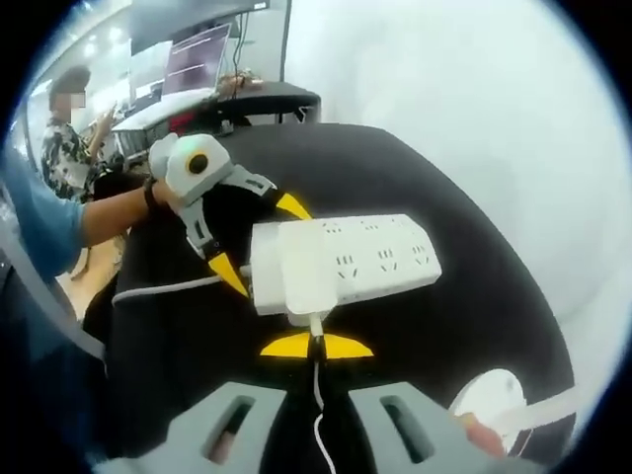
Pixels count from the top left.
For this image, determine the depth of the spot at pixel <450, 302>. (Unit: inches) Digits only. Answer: 8.1
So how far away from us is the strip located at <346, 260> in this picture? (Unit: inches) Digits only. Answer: 7.7
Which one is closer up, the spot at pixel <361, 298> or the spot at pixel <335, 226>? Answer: spot at pixel <361, 298>
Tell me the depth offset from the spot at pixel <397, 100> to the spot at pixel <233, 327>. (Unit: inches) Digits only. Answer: -15.1
